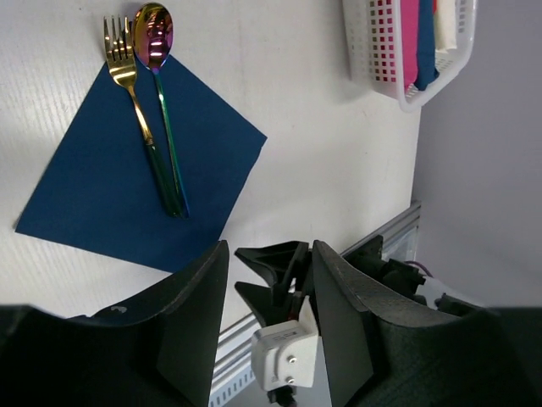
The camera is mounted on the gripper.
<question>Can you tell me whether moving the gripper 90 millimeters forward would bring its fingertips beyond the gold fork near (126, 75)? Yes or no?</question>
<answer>no</answer>
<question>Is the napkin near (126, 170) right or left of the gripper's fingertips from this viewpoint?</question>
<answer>left</answer>
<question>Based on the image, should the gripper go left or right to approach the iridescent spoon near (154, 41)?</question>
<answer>left</answer>
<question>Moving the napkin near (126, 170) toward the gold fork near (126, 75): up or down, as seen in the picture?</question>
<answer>up</answer>
